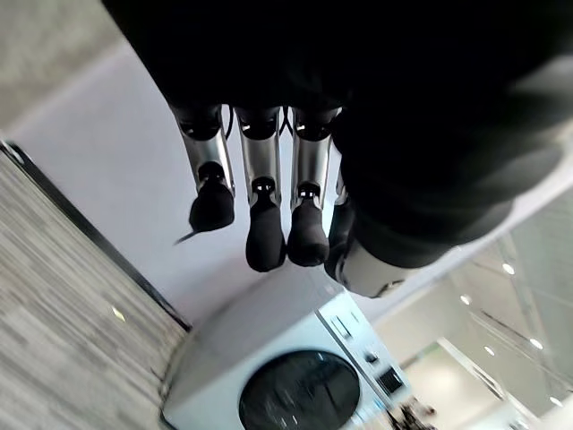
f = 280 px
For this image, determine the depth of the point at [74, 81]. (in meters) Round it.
1.00 m

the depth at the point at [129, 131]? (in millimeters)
1166 mm

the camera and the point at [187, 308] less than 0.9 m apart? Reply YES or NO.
NO

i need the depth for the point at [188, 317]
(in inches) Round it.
55 in

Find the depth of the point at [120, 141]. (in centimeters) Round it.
117 cm

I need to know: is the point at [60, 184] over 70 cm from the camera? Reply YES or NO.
YES

